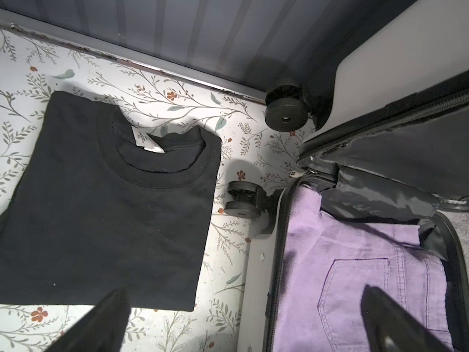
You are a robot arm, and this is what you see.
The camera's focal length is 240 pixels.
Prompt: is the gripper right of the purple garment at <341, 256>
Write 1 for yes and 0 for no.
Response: 0

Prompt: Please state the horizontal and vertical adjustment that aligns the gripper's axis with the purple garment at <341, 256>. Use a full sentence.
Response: To center the purple garment at <341, 256> on the tool axis, the gripper moves 15.6 cm right and 20.5 cm down.

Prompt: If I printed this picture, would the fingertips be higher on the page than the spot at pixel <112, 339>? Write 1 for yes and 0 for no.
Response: 1.

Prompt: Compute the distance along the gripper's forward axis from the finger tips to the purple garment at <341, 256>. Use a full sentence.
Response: In the pointing direction, the distance still to close between the jaws and the purple garment at <341, 256> is 21.6 cm.

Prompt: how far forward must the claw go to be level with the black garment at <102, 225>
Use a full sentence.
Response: The axial distance from the jaws to the black garment at <102, 225> is 17.8 cm.

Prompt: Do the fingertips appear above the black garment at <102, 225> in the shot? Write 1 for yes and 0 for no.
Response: 0.

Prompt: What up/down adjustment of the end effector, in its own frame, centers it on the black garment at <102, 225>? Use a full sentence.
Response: The up/down offset of the black garment at <102, 225> from the tool axis, in the tool frame, is 11.1 cm down.

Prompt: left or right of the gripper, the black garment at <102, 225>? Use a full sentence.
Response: Horizontally, the black garment at <102, 225> is offset from the gripper to the left.

